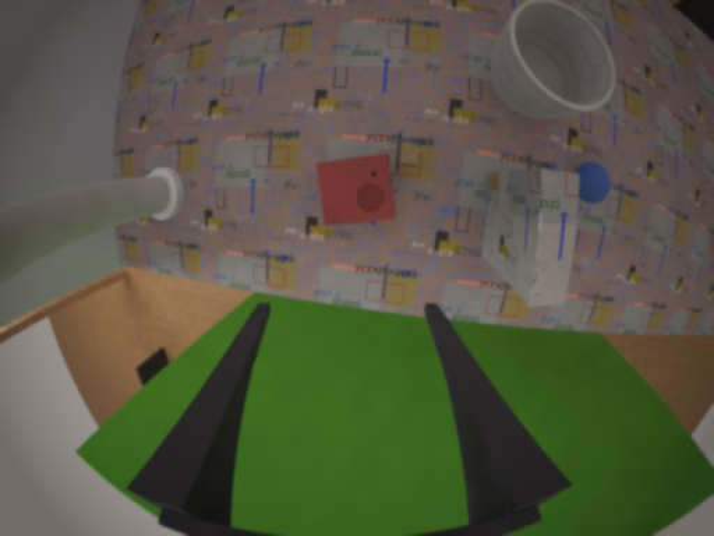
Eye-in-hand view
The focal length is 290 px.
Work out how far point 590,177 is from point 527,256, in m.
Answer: 0.18
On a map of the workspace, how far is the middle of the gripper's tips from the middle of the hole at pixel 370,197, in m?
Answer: 0.04
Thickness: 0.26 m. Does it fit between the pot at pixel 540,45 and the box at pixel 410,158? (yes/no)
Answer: no
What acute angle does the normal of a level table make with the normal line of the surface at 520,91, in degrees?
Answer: 87
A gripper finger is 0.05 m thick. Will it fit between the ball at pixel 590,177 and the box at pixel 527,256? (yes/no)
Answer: yes
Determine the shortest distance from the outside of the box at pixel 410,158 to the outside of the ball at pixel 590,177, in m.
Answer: 0.22
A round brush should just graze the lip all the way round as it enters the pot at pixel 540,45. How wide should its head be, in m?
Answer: 0.12
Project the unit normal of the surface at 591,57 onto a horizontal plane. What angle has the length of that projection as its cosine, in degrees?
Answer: 2
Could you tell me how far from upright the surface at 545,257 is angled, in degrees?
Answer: 90
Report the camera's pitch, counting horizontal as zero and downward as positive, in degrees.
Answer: 70
